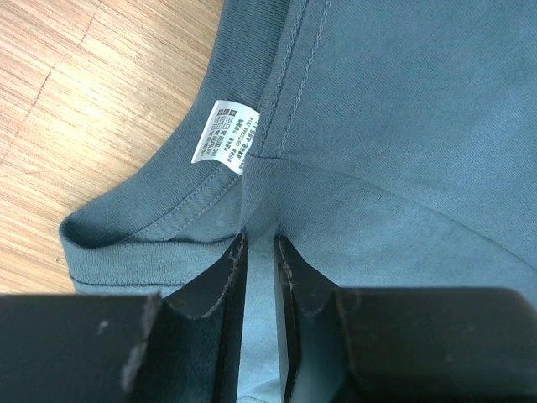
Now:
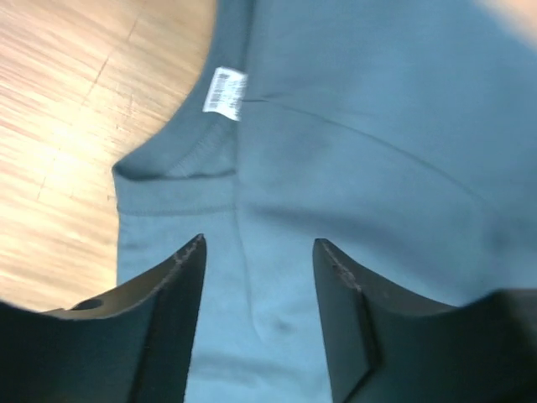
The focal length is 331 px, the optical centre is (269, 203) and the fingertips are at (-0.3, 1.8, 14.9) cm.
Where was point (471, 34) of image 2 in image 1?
out of view
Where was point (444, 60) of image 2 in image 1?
out of view
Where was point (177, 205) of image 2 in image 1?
[152, 275]
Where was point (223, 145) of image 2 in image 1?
[220, 205]
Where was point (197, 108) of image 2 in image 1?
[185, 152]
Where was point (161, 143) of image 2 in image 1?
[131, 194]
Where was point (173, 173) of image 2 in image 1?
[147, 235]
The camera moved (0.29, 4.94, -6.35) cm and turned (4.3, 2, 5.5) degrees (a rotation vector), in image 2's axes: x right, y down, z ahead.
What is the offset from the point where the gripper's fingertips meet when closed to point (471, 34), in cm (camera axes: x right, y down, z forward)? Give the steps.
Match in image 1: out of view, so can't triangulate
Depth by eye ≈ 19.7 cm
Right of the camera ≈ 12.2 cm
Down from the camera ≈ -10.2 cm
Offset = (right, down, depth) - fingertips = (12.2, -10.2, 19.7) - (-0.3, 1.8, 14.9) = (12.5, -12.0, 4.8) cm
Between the fingers? no
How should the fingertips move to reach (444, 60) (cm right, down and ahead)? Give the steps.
Match in image 1: out of view, so can't triangulate
Depth by eye ≈ 20.0 cm
Right of the camera ≈ 10.7 cm
Down from the camera ≈ -8.8 cm
Offset = (right, down, depth) - fingertips = (10.7, -8.8, 20.0) - (-0.3, 1.8, 14.9) = (11.0, -10.6, 5.1) cm
Between the fingers? no
